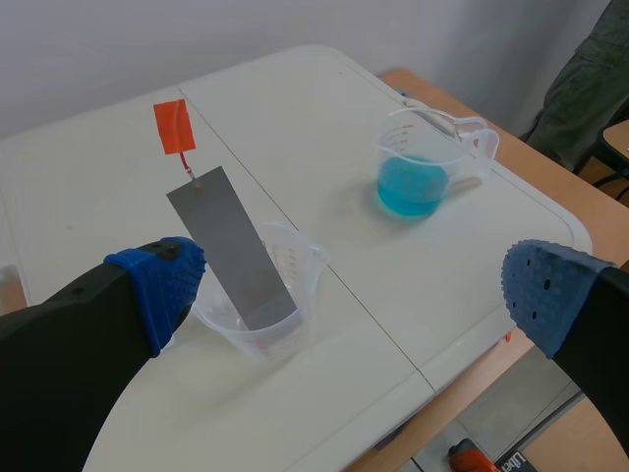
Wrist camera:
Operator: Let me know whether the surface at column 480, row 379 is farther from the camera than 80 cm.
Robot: No
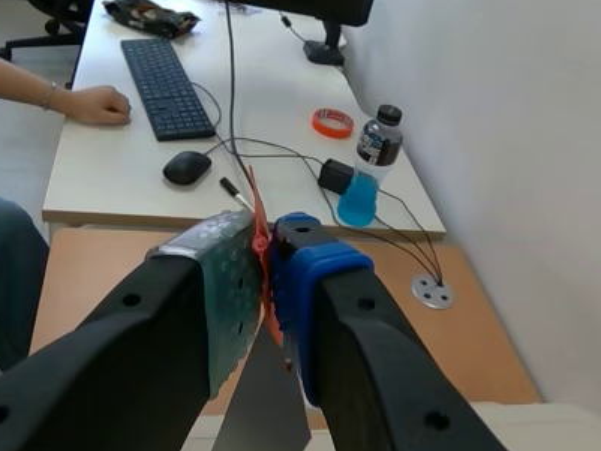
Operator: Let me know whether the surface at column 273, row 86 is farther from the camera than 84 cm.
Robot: Yes
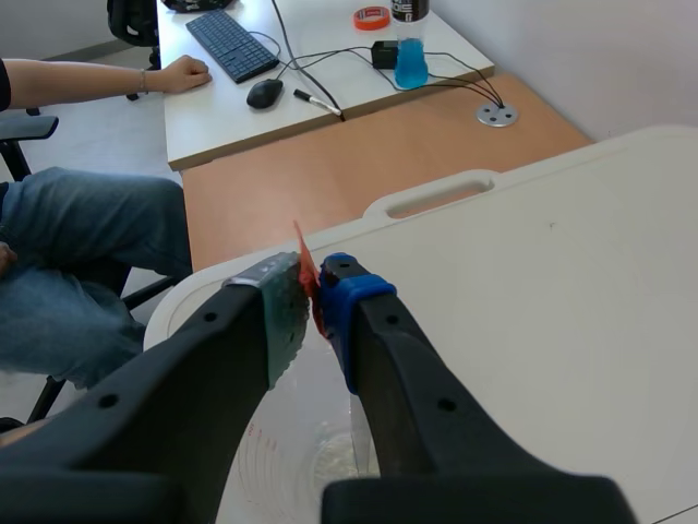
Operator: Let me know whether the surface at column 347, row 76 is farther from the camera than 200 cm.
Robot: No
